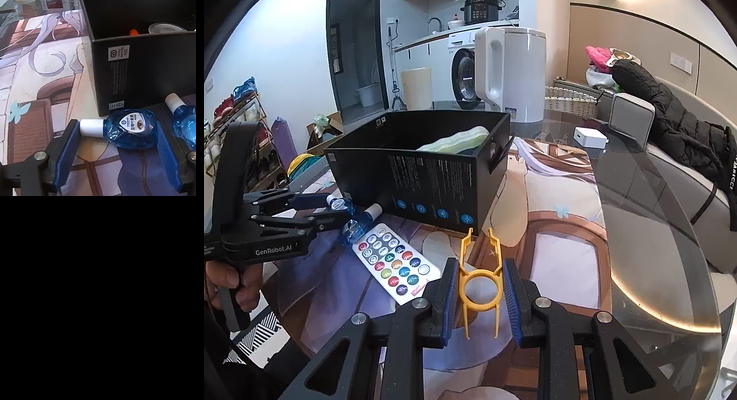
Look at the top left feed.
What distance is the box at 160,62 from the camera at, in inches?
4.1
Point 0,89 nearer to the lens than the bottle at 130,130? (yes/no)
No
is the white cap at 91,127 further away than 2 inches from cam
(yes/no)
Yes
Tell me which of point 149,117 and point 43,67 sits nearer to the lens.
point 149,117
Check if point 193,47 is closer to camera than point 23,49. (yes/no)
Yes
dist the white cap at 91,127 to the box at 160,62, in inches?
2.6
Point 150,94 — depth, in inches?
5.2
